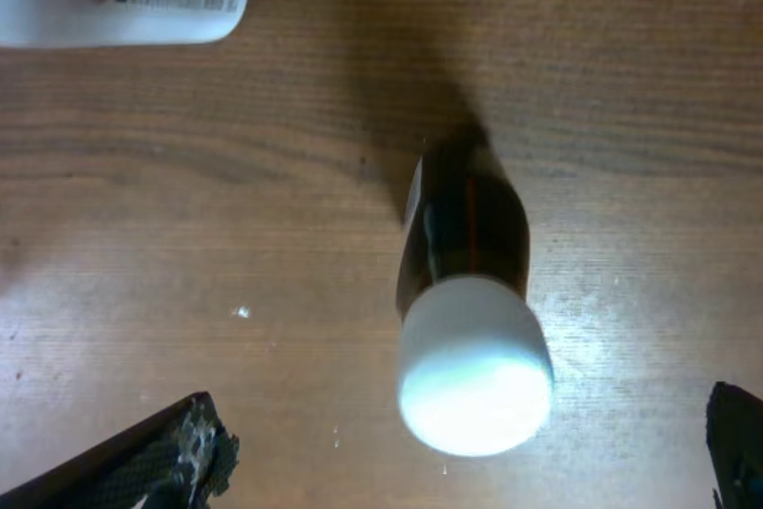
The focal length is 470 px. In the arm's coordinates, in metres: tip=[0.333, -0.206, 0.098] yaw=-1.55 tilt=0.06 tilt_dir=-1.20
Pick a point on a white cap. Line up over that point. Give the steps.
White cap: at (470, 348)
Where the gripper would land: (443, 419)
Offset right in the picture ~ 0.004 m
Offset up in the picture ~ 0.023 m
Picture right, in the arm's axes = (cos(yaw), sin(yaw)) = (cos(-1.55), sin(-1.55)) = (0.021, -1.000)
Picture up, in the arm's axes = (-sin(yaw), cos(yaw)) = (1.000, 0.021)
Move = offset right * picture right + offset up * picture up = 0.004 * (0.021, -1.000) + 0.023 * (1.000, 0.021) = (0.023, -0.004) m
Goal = tip + move = (0.333, -0.206) + (0.023, -0.004) = (0.356, -0.210) m
Length of the move = sqrt(0.023**2 + (-0.004)**2) = 0.023 m
Lined up before moving (within 0.02 m)? 0.023 >= 0.02, so no
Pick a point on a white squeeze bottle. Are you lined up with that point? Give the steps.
White squeeze bottle: at (122, 9)
Where the gripper would land: (443, 419)
Offset right in the picture ~ -0.061 m
Offset up in the picture ~ 0.075 m
Picture right, in the arm's axes = (cos(yaw), sin(yaw)) = (cos(-1.55), sin(-1.55)) = (0.021, -1.000)
Picture up, in the arm's axes = (-sin(yaw), cos(yaw)) = (1.000, 0.021)
Move = offset right * picture right + offset up * picture up = -0.061 * (0.021, -1.000) + 0.075 * (1.000, 0.021) = (0.074, 0.063) m
Goal = tip + move = (0.333, -0.206) + (0.074, 0.063) = (0.407, -0.143) m
Length of the move = sqrt(0.074**2 + 0.063**2) = 0.097 m
Lined up (within 0.02 m)? 0.097 >= 0.02, so no
